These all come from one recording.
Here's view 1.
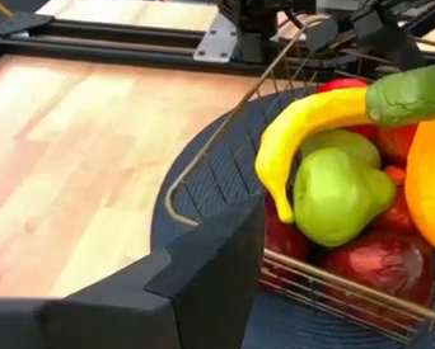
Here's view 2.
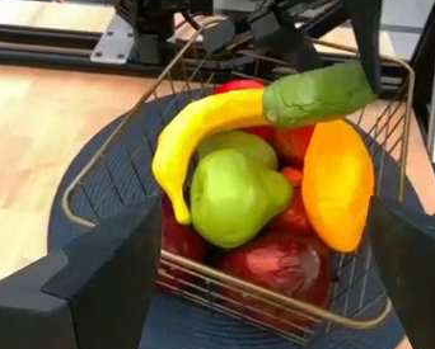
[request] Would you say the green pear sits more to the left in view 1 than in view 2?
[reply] no
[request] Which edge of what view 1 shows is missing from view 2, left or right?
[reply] left
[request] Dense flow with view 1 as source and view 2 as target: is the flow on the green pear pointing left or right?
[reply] left
